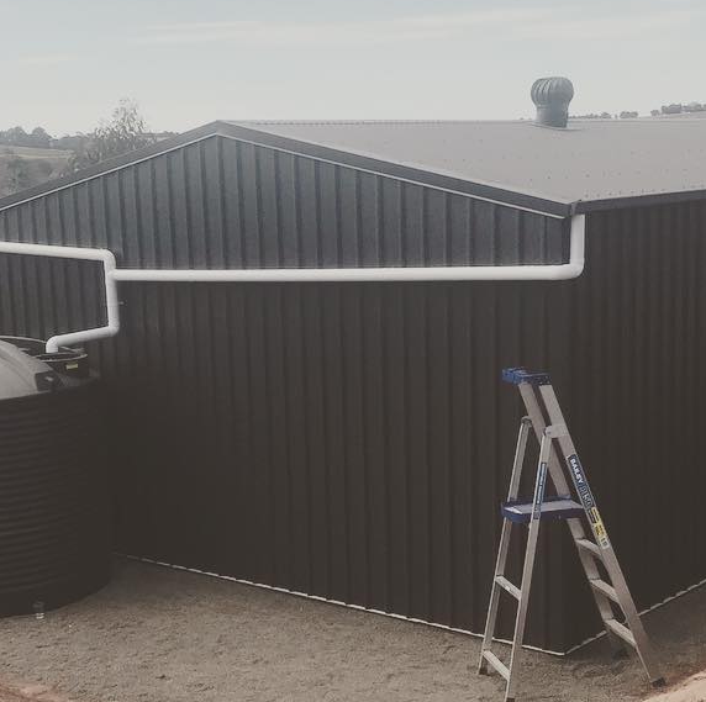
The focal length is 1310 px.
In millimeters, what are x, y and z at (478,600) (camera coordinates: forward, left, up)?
(9902, -956, -1902)

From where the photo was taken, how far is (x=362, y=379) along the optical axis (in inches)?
412

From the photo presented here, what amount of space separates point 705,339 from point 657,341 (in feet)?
2.80

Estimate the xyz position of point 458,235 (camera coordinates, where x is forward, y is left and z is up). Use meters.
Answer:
(9.67, -0.77, 0.85)

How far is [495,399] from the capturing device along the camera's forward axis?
9.63 metres

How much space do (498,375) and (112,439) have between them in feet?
14.6

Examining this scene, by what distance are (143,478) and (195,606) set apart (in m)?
1.64

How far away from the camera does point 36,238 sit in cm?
1306

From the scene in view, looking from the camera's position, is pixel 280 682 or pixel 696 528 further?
pixel 696 528

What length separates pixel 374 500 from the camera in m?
10.5

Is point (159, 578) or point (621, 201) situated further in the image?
point (159, 578)

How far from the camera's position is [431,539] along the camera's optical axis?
10.1 meters

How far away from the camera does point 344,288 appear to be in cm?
1049

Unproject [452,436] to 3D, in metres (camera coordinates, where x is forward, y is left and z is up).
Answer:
(9.92, -0.75, -0.65)

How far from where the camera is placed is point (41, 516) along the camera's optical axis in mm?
10939

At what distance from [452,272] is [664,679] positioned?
10.7 feet

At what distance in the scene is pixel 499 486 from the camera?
9.69 m

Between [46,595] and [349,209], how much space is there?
418cm

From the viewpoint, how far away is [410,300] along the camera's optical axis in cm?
1006

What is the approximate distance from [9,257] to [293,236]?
3952 millimetres
